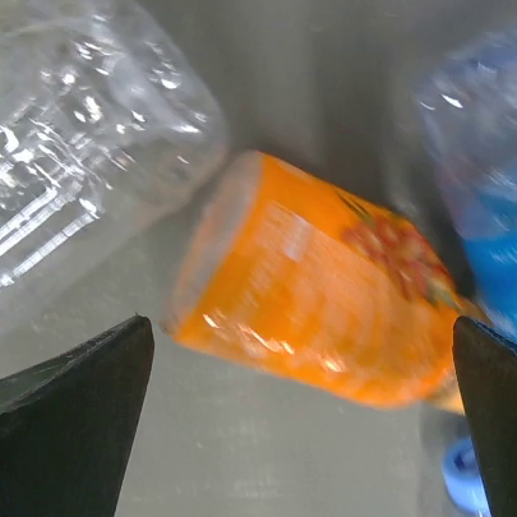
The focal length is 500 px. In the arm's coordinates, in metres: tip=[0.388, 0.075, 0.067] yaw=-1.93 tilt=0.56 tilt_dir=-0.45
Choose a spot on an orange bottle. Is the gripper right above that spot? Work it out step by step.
Orange bottle: pixel (308, 285)
Spot straight below the gripper: (302, 328)
Error right in the picture ≈ 0.001 m
Error up in the picture ≈ 0.017 m
Picture right, in the arm's axes = (cos(yaw), sin(yaw)) = (cos(-1.93), sin(-1.93)) = (-0.352, -0.936)
Picture up, in the arm's axes = (-sin(yaw), cos(yaw)) = (0.936, -0.352)
Move = error right · picture right + error up · picture up = 0.001 · (-0.352, -0.936) + 0.017 · (0.936, -0.352) = (0.016, -0.007) m
Target = tip + move = (0.388, 0.075) + (0.016, -0.007) = (0.404, 0.068) m
Distance to move = √(0.016² + (-0.007)²) = 0.017 m
Lined up (within 0.02 m)? 0.017 < 0.02, so yes
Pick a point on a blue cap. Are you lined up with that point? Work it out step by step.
Blue cap: pixel (461, 470)
Spot straight below the gripper: (302, 328)
Error right in the picture ≈ 0.066 m
Error up in the picture ≈ -0.080 m
Picture right, in the arm's axes = (cos(yaw), sin(yaw)) = (cos(-1.93), sin(-1.93)) = (-0.352, -0.936)
Picture up, in the arm's axes = (-sin(yaw), cos(yaw)) = (0.936, -0.352)
Move = error right · picture right + error up · picture up = 0.066 · (-0.352, -0.936) + (-0.080) · (0.936, -0.352) = (-0.098, -0.034) m
Target = tip + move = (0.388, 0.075) + (-0.098, -0.034) = (0.290, 0.041) m
Distance to move = √((-0.098)² + (-0.034)²) = 0.104 m
Lined up (within 0.02 m)? 0.104 ≥ 0.02, so no
